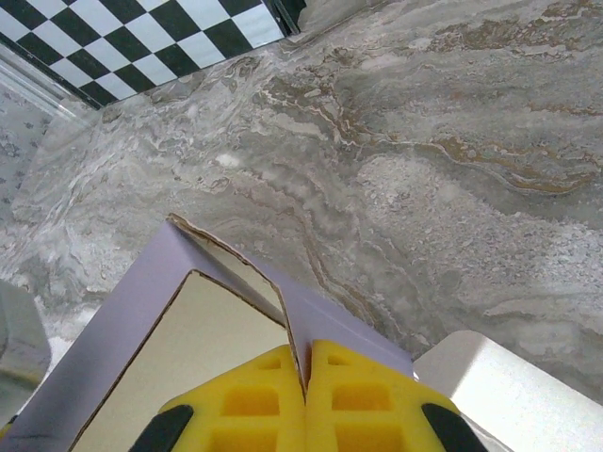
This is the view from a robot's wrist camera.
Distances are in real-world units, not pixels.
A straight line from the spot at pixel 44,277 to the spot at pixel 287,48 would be 0.370 m long.
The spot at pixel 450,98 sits 0.248 m from the camera.
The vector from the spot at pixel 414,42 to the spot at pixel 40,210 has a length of 0.507 m.
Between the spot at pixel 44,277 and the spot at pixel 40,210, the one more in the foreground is the spot at pixel 44,277.
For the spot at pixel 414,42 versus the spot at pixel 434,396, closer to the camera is the spot at pixel 434,396.
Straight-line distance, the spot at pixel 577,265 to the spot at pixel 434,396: 0.153 m.
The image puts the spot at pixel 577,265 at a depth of 0.174 m.
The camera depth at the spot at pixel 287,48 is 0.368 m.
